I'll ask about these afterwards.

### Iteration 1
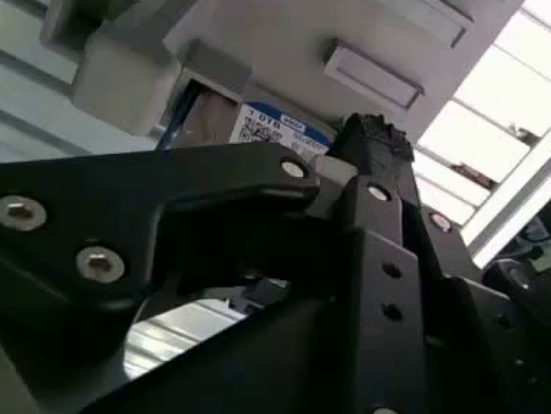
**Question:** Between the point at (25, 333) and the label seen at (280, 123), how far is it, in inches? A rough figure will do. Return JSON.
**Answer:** {"estimate_in": 10}

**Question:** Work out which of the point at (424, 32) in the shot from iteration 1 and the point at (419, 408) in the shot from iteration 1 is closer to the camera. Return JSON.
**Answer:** {"estimate": "point at (419, 408) in the shot from iteration 1"}

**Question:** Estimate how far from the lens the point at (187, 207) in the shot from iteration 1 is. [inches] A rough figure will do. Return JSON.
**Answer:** {"estimate_in": 4}


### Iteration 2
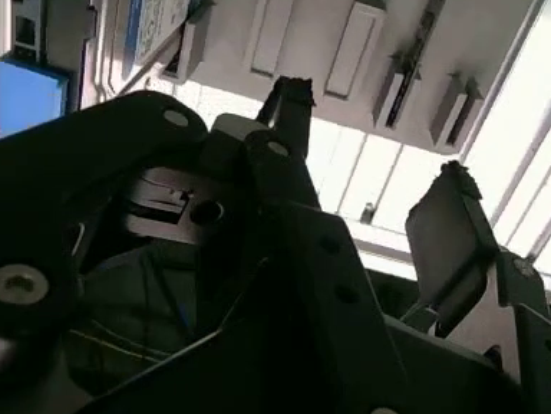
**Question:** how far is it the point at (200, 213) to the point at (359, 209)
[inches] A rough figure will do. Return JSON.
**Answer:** {"estimate_in": 11}

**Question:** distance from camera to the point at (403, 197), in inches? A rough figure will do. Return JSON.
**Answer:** {"estimate_in": 14}

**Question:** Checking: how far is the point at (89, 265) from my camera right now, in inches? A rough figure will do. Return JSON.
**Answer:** {"estimate_in": 4}


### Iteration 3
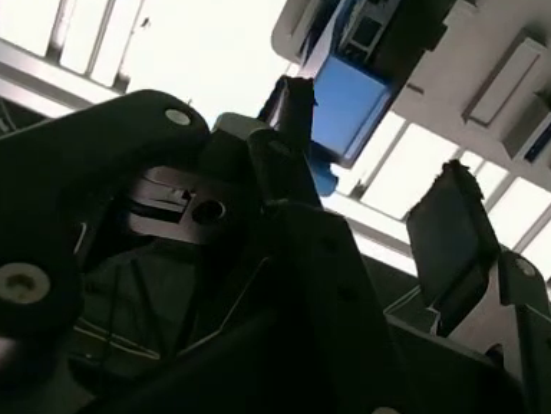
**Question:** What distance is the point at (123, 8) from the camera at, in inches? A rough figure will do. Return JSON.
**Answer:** {"estimate_in": 13}

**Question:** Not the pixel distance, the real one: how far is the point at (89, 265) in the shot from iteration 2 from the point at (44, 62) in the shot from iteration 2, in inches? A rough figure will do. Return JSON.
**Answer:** {"estimate_in": 4}

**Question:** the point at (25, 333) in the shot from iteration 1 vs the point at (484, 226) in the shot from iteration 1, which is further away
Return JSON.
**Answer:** {"estimate": "point at (484, 226) in the shot from iteration 1"}

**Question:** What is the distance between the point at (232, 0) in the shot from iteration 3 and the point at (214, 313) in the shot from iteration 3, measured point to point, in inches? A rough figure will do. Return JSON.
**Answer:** {"estimate_in": 10}

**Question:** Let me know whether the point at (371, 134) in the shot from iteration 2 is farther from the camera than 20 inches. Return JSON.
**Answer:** {"estimate": false}

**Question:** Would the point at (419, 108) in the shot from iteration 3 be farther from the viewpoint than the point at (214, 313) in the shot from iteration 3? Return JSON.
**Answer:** {"estimate": true}

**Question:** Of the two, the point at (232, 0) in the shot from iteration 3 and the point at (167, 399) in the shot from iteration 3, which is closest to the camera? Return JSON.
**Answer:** {"estimate": "point at (167, 399) in the shot from iteration 3"}

